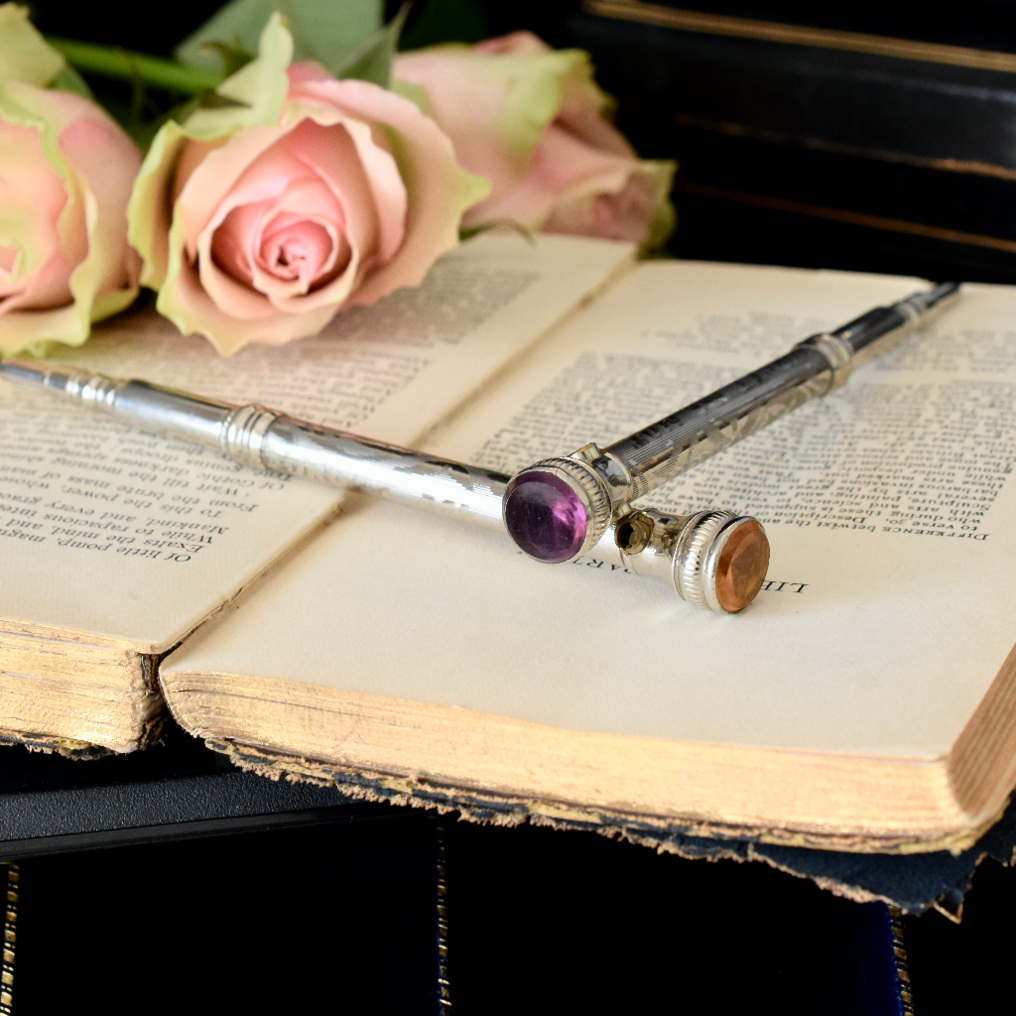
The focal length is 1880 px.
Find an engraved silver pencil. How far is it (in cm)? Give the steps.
Pixel: (691, 437)
Edges: (512, 539), (959, 287)
Size in pixels = √((959 - 512)² + (539 - 287)²) = 513 px
True size ≈ 6.7 cm
Depth = focal length · true size / size in pixels = 1880 · 6.7 / 513 = 24.6 cm
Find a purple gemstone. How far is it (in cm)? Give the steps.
Pixel: (546, 517)
Edges: (523, 475), (568, 560)
Size in pixels = √((568 - 523)² + (560 - 475)²) = 96 px
True size ≈ 1.2 cm
Depth = focal length · true size / size in pixels = 1880 · 1.2 / 96 = 23.5 cm
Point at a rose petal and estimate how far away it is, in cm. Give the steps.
Pixel: (421, 184)
Edges: (392, 92), (423, 278)
Size in pixels = √((423 - 392)² + (278 - 92)²) = 189 px
True size ≈ 3.1 cm
Depth = focal length · true size / size in pixels = 1880 · 3.1 / 189 = 30.8 cm
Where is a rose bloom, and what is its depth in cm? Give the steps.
Pixel: (294, 201)
Edges: (144, 256), (449, 143)
Size in pixels = √((449 - 144)² + (256 - 143)²) = 325 px
True size ≈ 5.3 cm
Depth = focal length · true size / size in pixels = 1880 · 5.3 / 325 = 30.7 cm
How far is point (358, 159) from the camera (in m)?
0.31
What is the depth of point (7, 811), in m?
0.23
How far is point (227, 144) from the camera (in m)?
0.30
